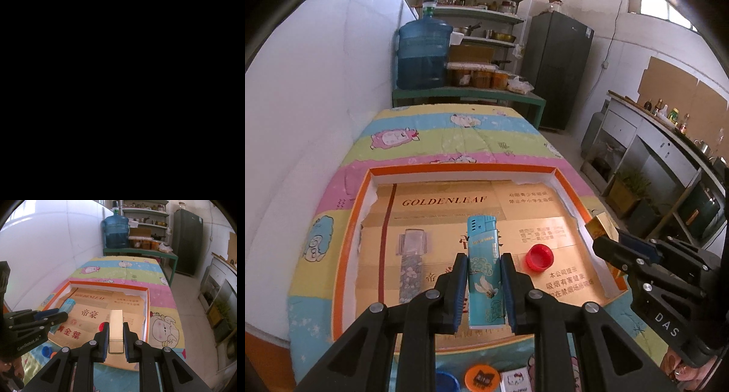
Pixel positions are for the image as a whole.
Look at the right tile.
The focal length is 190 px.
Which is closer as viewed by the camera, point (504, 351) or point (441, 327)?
point (441, 327)

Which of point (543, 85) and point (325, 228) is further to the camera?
point (543, 85)

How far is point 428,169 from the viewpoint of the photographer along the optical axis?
0.822 ft

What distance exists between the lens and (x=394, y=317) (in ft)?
0.215

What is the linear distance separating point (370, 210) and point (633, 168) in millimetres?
1534

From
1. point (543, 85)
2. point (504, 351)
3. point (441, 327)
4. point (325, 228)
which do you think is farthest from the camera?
point (543, 85)

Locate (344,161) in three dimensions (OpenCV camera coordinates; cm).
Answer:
(-28.5, -9.9, 28.9)

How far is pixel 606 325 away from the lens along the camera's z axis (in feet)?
0.166

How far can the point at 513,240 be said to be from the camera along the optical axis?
21.4 cm

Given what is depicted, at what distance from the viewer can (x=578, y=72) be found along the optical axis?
56.95 inches

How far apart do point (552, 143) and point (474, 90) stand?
1258 mm

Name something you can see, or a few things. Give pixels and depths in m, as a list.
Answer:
- floral lighter (409,268): 0.153 m
- turquoise lighter (485,271): 0.116 m
- orange-rimmed tray (345,241): 0.147 m
- red cap (539,256): 0.200 m

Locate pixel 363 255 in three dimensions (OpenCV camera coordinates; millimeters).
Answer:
(-133, 49, 168)

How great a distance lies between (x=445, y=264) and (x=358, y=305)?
105 millimetres

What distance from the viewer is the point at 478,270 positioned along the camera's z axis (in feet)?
0.383

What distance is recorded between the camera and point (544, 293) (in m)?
0.078

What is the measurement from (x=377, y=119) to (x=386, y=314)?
1.896 ft

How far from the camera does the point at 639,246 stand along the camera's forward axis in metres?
0.118
